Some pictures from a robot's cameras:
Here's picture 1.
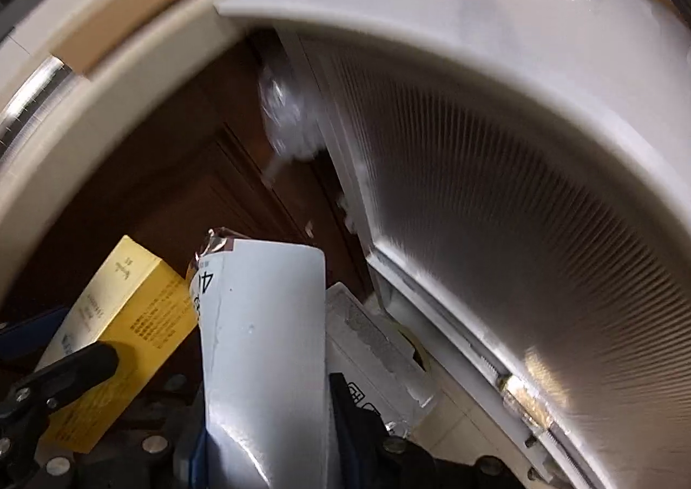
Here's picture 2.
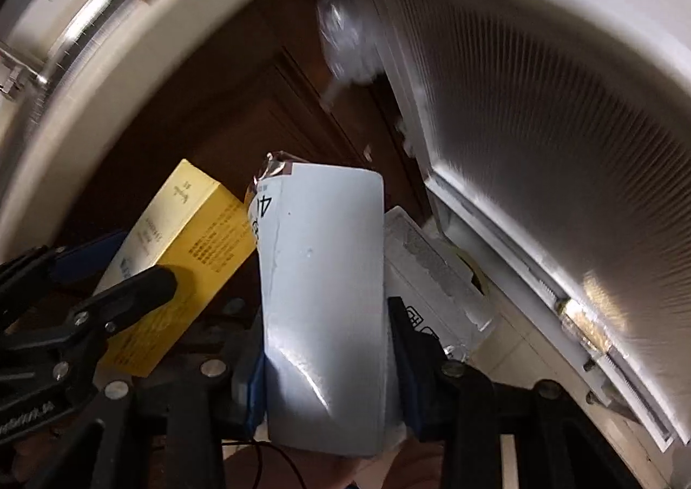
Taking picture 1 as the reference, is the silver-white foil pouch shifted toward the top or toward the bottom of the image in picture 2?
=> toward the top
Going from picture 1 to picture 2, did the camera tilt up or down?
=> down
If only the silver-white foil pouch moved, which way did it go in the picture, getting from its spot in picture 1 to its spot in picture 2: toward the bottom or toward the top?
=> toward the top
